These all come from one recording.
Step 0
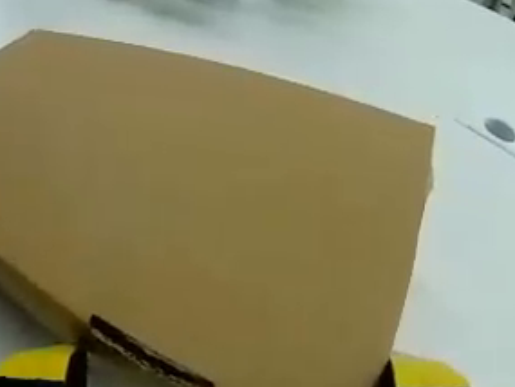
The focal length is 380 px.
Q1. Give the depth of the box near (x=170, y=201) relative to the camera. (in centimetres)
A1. Approx. 12.7 cm

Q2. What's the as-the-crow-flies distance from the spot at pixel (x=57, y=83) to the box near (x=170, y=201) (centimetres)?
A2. Approx. 11.3 cm

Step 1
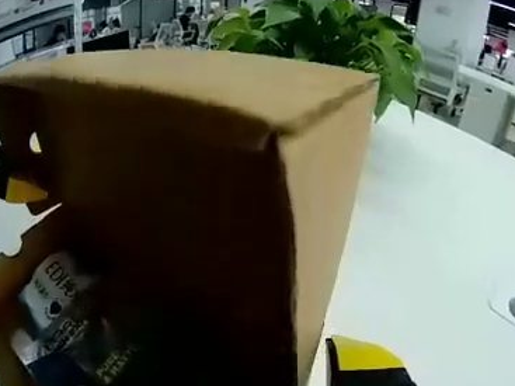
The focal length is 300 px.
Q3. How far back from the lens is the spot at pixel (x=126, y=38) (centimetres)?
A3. Approx. 212.0 cm

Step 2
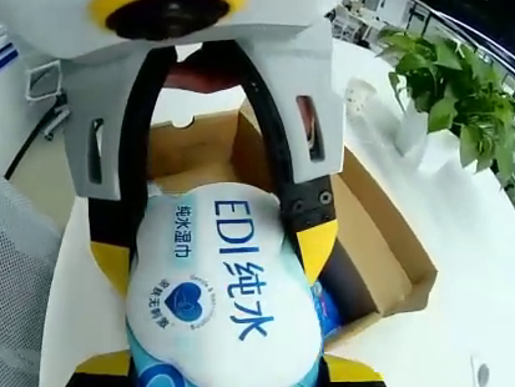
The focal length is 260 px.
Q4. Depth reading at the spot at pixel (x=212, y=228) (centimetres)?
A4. Approx. 11.4 cm

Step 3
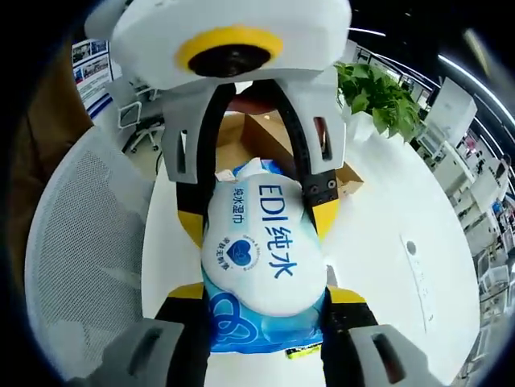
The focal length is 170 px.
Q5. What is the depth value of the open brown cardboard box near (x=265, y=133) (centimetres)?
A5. Approx. 33.7 cm

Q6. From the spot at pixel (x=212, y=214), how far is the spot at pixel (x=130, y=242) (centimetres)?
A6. Approx. 27.3 cm

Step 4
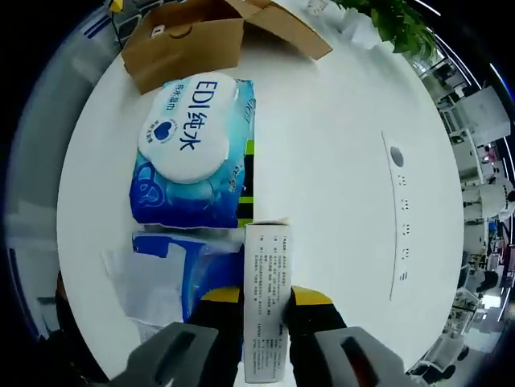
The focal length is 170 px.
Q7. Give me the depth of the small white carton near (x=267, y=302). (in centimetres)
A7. Approx. 8.6 cm

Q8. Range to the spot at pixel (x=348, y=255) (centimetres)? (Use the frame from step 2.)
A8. Approx. 21.6 cm

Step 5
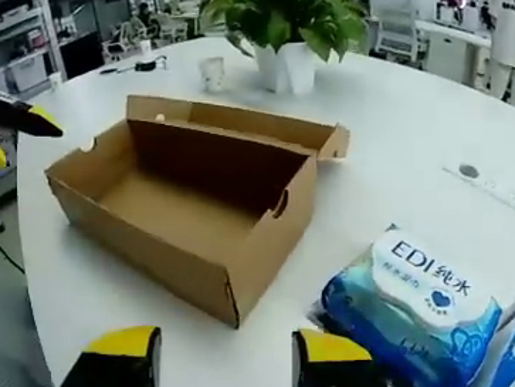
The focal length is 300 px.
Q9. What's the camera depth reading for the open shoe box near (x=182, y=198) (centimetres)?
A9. Approx. 38.6 cm

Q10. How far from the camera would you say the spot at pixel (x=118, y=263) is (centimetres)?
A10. Approx. 30.3 cm

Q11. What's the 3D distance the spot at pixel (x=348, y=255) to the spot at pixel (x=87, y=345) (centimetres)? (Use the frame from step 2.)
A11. Approx. 26.7 cm

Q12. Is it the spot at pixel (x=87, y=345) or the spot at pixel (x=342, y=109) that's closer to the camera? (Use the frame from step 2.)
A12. The spot at pixel (x=342, y=109)

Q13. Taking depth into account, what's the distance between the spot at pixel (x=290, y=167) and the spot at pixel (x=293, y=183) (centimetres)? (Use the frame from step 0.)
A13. Approx. 0.9 cm

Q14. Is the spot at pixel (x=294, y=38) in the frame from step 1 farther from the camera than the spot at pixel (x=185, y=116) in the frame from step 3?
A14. Yes

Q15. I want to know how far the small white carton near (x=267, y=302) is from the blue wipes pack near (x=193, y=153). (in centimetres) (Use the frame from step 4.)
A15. Approx. 10.3 cm

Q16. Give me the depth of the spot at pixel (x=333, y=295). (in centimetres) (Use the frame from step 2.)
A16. Approx. 22.7 cm

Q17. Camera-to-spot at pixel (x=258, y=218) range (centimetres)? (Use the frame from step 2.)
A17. Approx. 12.2 cm

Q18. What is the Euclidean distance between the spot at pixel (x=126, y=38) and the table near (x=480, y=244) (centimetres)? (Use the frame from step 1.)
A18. Approx. 270.1 cm

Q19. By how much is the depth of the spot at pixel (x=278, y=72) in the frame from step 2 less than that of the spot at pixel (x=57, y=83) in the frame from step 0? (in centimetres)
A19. 9.6 cm

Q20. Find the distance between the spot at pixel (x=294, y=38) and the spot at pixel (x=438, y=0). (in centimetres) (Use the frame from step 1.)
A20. Approx. 533.2 cm

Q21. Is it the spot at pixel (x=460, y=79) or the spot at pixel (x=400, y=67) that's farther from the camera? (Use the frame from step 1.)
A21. The spot at pixel (x=460, y=79)

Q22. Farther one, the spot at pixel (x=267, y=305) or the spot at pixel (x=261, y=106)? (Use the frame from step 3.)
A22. The spot at pixel (x=261, y=106)

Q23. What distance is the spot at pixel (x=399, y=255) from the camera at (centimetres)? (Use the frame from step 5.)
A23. Approx. 21.5 cm

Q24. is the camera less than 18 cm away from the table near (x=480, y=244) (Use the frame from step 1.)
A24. No

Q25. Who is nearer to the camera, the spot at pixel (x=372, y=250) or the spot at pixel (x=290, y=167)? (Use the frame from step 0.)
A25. The spot at pixel (x=372, y=250)

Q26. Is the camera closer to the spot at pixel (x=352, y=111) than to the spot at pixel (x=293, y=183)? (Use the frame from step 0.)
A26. No

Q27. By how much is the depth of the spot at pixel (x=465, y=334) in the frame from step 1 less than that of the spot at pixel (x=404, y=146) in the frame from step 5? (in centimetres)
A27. 24.3 cm

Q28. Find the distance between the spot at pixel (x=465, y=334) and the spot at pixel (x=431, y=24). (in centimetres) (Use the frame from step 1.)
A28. Approx. 545.5 cm

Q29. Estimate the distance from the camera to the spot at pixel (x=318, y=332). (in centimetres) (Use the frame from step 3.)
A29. Approx. 8.2 cm

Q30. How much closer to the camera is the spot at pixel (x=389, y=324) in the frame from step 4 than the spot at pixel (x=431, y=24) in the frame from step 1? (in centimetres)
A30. 365.0 cm

